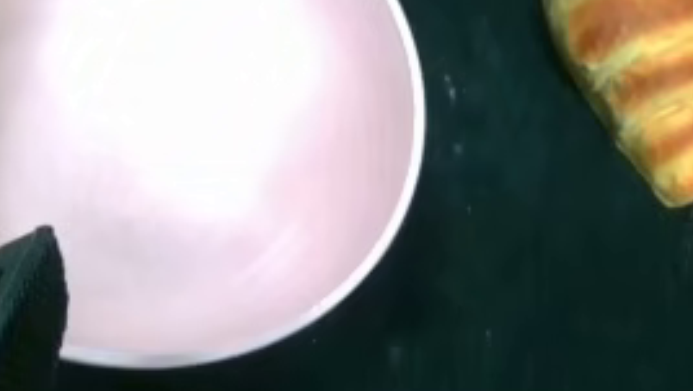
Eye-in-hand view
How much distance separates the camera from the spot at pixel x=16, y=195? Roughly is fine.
0.24 meters

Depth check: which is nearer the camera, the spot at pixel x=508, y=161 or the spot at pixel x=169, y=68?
the spot at pixel x=169, y=68

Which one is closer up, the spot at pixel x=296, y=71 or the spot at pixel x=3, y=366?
the spot at pixel x=3, y=366

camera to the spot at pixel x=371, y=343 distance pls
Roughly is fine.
0.27 meters

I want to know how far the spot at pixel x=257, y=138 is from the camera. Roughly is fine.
0.26 meters

